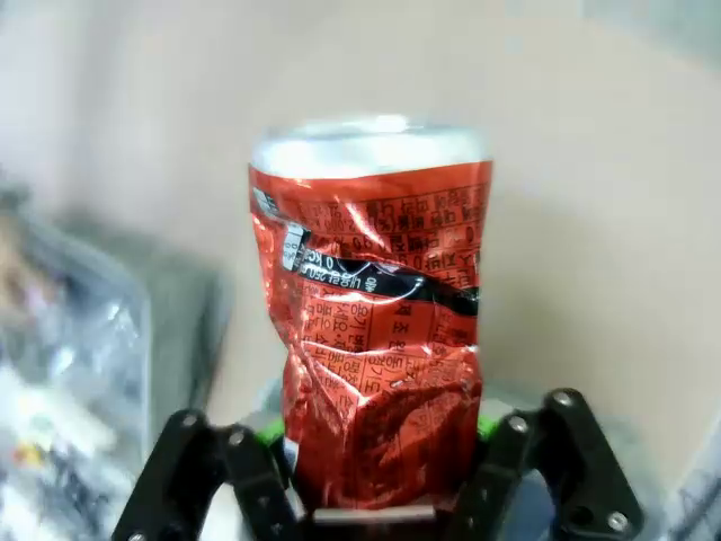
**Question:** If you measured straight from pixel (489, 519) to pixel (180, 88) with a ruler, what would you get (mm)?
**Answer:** roughly 429 millimeters

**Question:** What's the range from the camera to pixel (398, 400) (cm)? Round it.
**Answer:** roughly 9 centimeters

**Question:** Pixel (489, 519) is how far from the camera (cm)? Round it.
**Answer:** roughly 7 centimeters

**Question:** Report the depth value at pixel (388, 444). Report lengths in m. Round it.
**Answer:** roughly 0.09 meters

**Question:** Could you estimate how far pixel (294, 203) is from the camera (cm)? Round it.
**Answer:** roughly 9 centimeters

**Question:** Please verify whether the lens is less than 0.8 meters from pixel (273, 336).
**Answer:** yes

